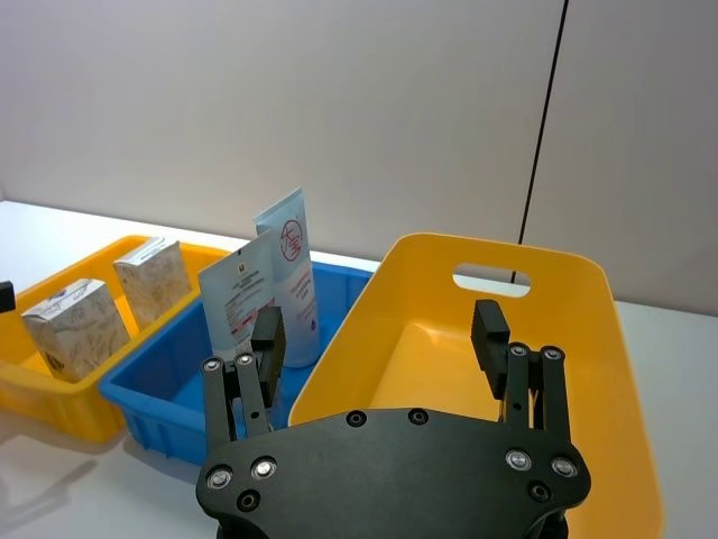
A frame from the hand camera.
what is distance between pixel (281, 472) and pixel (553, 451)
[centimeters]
6.9
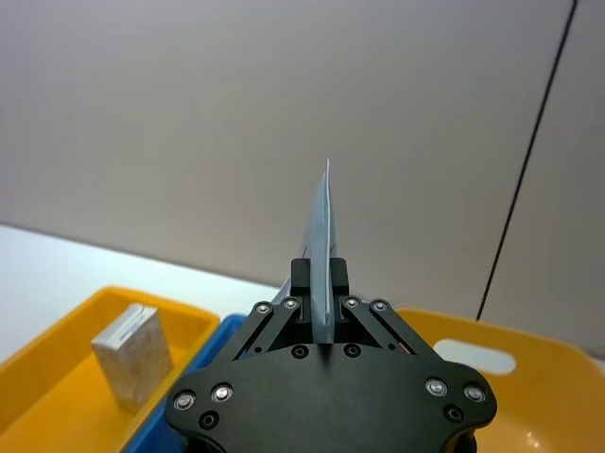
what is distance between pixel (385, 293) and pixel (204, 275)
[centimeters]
29.7
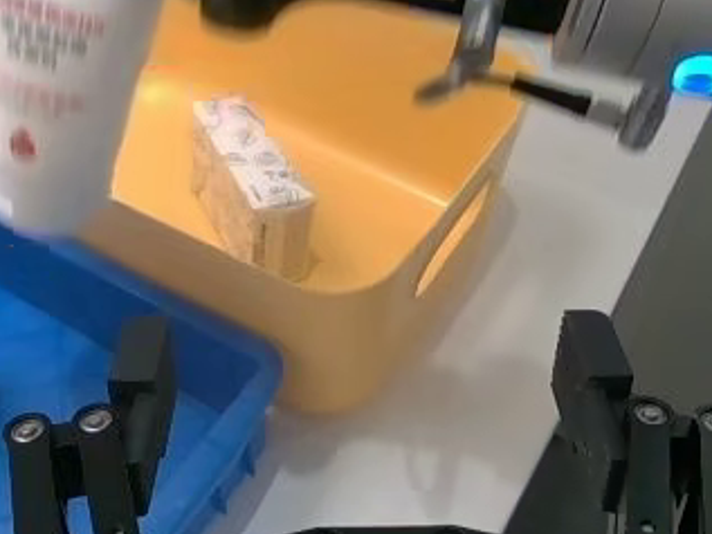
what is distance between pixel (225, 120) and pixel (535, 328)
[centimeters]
21.8
